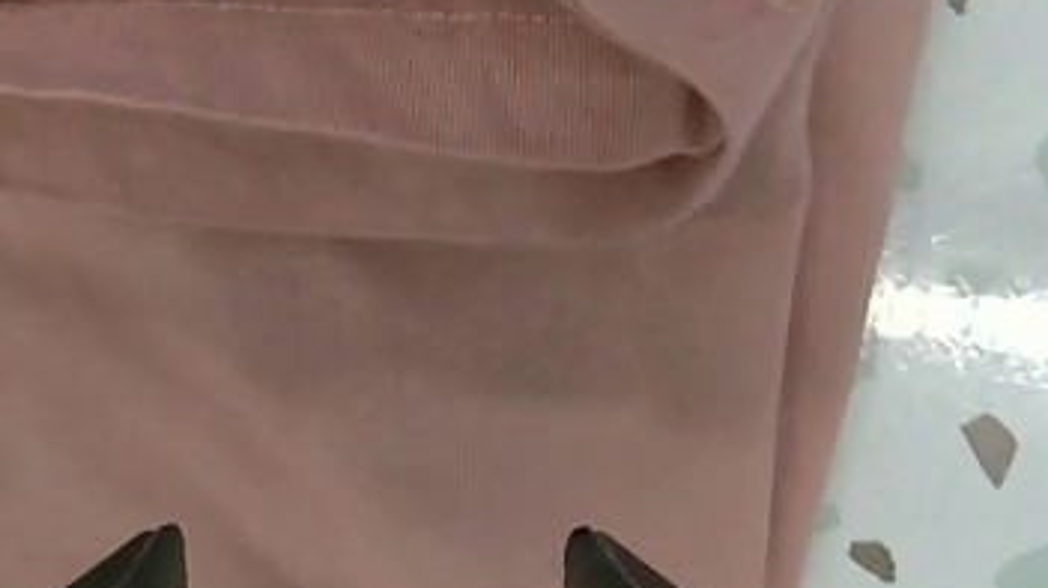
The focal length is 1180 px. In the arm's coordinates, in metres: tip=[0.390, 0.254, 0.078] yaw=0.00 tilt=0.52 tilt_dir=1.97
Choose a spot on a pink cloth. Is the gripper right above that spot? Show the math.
Pink cloth: pixel (228, 108)
Going straight down, the gripper lands at: (437, 413)
Offset right in the image ~ -0.021 m
Offset up in the image ~ 0.052 m
Image right, in the arm's axes = (cos(yaw), sin(yaw)) = (cos(0.00), sin(0.00)) = (1.000, 0.000)
Image up, in the arm's axes = (-sin(yaw), cos(yaw)) = (0.000, 1.000)
Move = offset right * image right + offset up * image up = -0.021 * (1.000, 0.000) + 0.052 * (0.000, 1.000) = (-0.021, 0.052) m
New position = tip + move = (0.390, 0.254) + (-0.021, 0.052) = (0.369, 0.306) m
Length of the move = sqrt((-0.021)**2 + 0.052**2) = 0.056 m
Lined up (within 0.02 m)? 0.056 >= 0.02, so no
